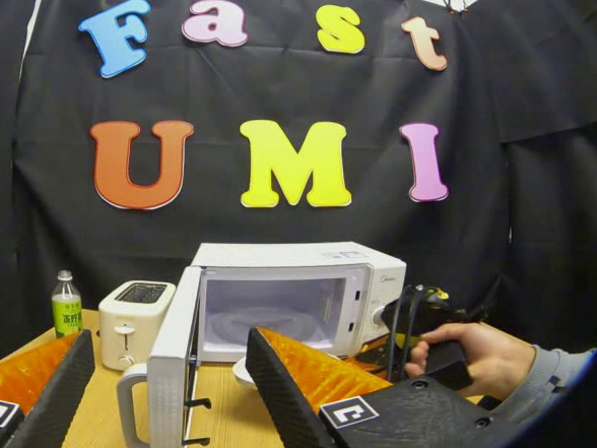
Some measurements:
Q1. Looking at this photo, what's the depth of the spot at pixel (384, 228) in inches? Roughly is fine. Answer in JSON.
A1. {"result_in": 41}

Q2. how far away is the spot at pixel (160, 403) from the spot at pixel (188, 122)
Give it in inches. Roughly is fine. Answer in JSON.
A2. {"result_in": 34}

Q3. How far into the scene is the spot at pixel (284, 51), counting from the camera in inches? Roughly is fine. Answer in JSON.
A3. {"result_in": 37}

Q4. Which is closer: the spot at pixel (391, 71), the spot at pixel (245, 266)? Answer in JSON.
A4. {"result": "spot at pixel (245, 266)"}

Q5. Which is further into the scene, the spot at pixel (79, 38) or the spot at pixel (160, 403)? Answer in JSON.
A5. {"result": "spot at pixel (79, 38)"}

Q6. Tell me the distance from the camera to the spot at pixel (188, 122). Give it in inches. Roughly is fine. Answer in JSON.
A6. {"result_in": 34}

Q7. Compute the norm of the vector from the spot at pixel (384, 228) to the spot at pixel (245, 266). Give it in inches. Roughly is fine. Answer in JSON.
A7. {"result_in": 24}

